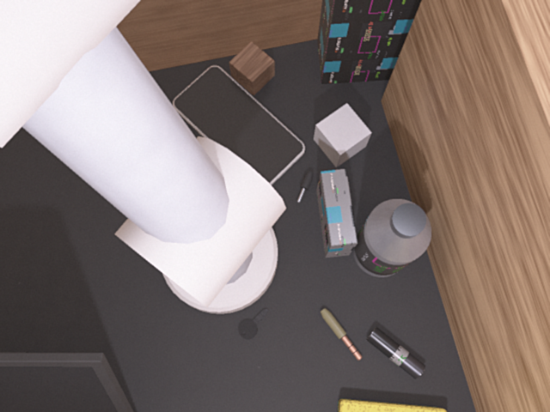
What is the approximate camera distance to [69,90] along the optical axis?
0.286 meters

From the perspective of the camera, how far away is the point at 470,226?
1.708 ft

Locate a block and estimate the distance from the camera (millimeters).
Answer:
(341,135), 655 millimeters

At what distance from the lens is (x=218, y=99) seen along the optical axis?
2.315 feet

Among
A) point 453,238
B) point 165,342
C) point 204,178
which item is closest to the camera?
point 204,178

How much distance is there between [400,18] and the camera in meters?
0.587

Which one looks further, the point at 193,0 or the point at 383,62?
the point at 193,0

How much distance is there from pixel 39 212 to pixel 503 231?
501 mm

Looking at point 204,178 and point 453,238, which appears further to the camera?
point 453,238

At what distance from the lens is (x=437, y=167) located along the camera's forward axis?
1.868 ft

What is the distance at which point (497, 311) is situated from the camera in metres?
0.505

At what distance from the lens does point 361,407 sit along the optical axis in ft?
1.961

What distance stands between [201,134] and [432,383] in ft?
1.251

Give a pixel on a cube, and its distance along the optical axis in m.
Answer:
[252,68], 0.683 m

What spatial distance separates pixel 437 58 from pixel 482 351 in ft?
0.913

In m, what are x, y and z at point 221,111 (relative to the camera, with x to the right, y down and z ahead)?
(-0.064, -0.113, 0.702)

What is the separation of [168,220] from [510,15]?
0.859 ft

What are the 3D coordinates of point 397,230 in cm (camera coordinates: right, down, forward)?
(10.8, 2.2, 51.9)

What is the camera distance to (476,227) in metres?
0.507
